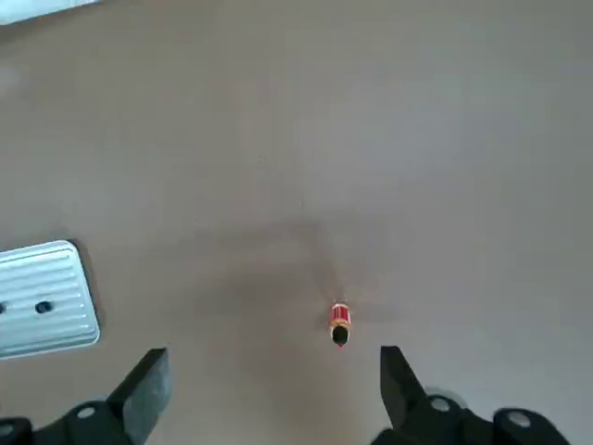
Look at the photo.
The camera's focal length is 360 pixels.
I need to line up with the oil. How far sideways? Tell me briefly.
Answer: Maybe 0.068 m to the right.
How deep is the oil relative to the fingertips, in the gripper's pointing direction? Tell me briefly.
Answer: Approximately 0.352 m.
